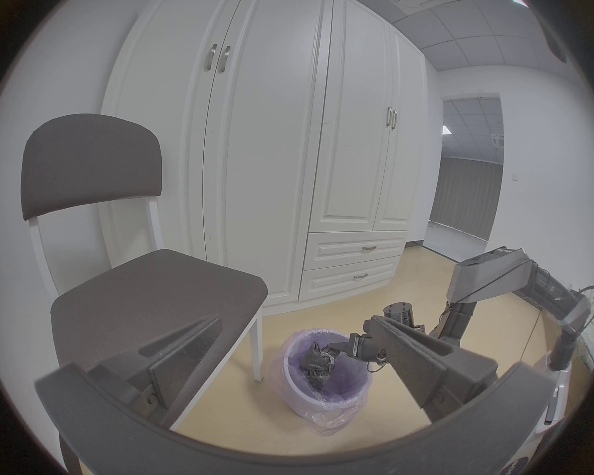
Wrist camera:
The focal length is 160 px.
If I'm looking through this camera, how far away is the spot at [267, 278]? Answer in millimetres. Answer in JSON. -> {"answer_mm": 676}
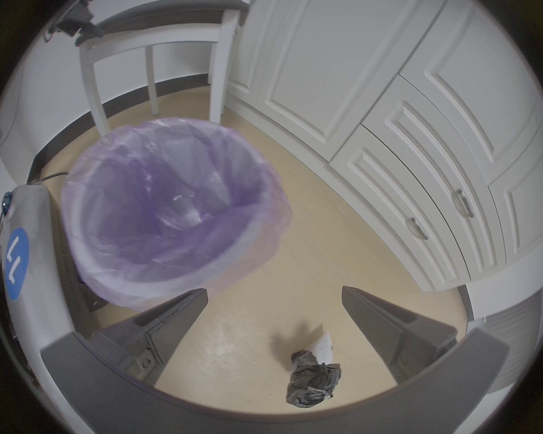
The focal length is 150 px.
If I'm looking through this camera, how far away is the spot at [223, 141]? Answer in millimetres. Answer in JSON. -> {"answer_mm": 179}
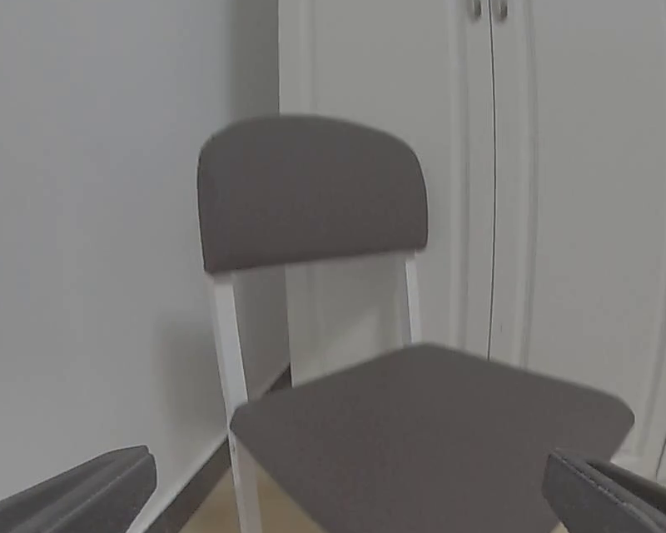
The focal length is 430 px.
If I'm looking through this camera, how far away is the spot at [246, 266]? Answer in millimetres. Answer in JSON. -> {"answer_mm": 521}
